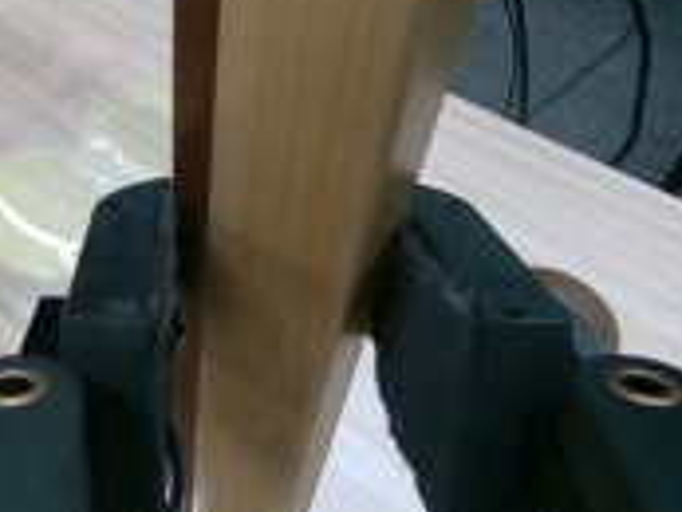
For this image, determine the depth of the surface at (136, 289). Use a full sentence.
The estimated depth of the surface at (136, 289) from the camera is 78 mm.

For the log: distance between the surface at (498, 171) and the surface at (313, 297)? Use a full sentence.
A string stretched from the surface at (498, 171) to the surface at (313, 297) would measure 291 mm.

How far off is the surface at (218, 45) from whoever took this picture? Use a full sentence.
The surface at (218, 45) has a depth from the camera of 78 mm.

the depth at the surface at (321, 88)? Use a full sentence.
The picture puts the surface at (321, 88) at a depth of 76 mm.

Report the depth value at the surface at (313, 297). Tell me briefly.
The depth of the surface at (313, 297) is 94 mm.

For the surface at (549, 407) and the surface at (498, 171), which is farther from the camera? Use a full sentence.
Looking at the surface at (549, 407) and the surface at (498, 171), the one further back is the surface at (498, 171).

